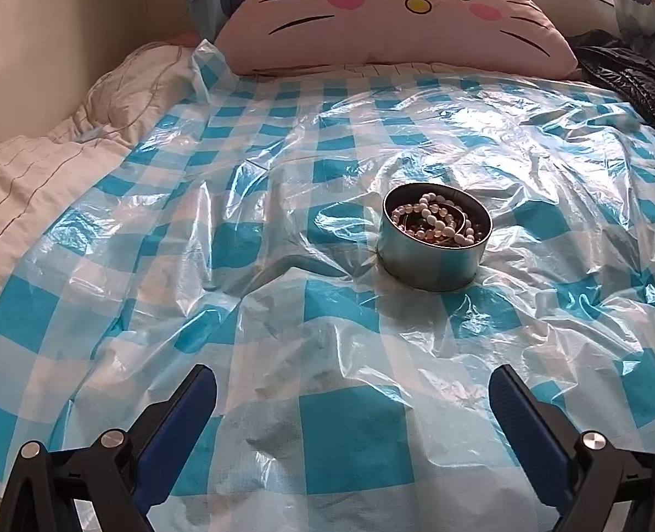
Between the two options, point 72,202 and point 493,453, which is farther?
point 72,202

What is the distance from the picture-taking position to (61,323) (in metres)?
0.21

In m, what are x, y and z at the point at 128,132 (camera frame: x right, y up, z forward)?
(-0.384, 0.256, 0.531)

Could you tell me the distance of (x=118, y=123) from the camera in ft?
1.83

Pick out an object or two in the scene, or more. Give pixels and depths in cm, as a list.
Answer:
- round metal tin [433,258]: 25.4 cm
- pink cat-face pillow [391,9]: 70.9 cm

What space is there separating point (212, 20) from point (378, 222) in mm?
857

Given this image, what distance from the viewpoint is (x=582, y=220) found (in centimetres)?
29.2

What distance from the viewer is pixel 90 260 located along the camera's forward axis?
0.27 metres

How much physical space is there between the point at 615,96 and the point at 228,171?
1034mm

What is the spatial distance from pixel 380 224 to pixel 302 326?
12.2 centimetres

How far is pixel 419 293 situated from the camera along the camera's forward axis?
0.27 meters

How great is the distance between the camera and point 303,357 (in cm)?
19.7

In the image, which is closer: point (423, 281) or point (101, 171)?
point (423, 281)

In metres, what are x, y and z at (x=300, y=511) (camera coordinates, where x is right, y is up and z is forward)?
(-0.016, -0.121, 0.135)

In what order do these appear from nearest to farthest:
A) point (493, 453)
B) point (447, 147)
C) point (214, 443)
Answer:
1. point (493, 453)
2. point (214, 443)
3. point (447, 147)

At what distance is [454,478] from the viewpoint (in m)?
0.13

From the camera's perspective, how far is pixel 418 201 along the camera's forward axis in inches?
12.54

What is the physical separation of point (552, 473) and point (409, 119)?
614 mm
